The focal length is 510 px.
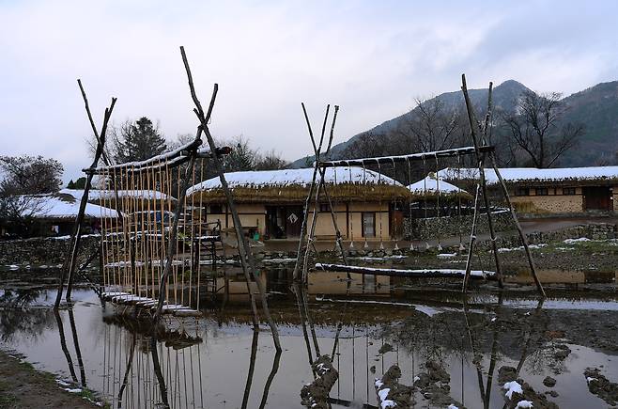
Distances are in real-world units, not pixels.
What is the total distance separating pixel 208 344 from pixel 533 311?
5519mm

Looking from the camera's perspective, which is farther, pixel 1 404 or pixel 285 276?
pixel 285 276

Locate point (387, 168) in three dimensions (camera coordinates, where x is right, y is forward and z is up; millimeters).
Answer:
(5697, 37094, 2593)

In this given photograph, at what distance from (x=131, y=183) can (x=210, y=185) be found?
1684 cm

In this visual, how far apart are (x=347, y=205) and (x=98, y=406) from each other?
2004 centimetres

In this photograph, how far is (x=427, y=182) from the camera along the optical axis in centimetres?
2997

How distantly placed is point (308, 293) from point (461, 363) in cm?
578

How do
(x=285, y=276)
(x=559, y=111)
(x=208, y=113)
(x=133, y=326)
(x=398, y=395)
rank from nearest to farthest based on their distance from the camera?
(x=398, y=395) < (x=208, y=113) < (x=133, y=326) < (x=285, y=276) < (x=559, y=111)

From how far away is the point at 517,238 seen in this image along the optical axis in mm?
21266

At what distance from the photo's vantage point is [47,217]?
25.1 meters

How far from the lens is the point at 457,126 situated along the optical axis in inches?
2010

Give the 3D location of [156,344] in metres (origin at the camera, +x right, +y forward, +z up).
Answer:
(-2.21, 7.39, -2.03)

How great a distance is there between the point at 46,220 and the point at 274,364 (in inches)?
891

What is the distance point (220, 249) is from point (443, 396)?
635 inches

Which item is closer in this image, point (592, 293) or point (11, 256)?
point (592, 293)

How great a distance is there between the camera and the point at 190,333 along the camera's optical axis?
8.11 meters

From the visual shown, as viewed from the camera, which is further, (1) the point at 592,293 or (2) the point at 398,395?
(1) the point at 592,293

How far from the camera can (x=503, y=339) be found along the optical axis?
7.05m

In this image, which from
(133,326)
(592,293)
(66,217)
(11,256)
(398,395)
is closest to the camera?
(398,395)

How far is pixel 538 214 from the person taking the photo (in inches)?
1359

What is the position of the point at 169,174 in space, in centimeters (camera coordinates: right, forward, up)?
(-236, 865, 51)

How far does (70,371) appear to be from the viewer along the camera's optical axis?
246 inches

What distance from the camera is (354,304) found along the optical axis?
404 inches
